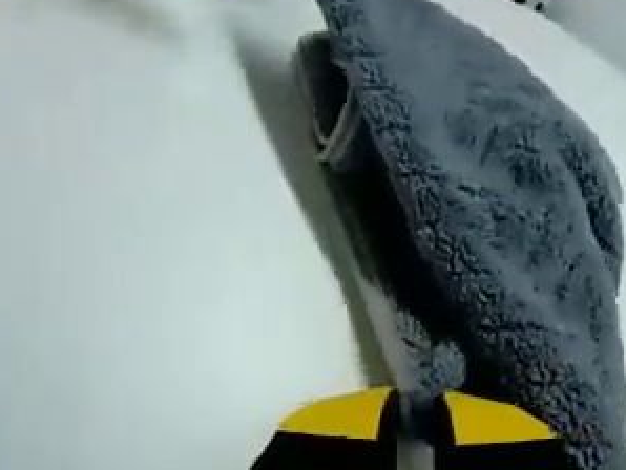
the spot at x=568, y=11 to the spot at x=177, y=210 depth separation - 1.888 m
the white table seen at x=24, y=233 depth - 0.136 m
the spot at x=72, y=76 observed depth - 0.204 m
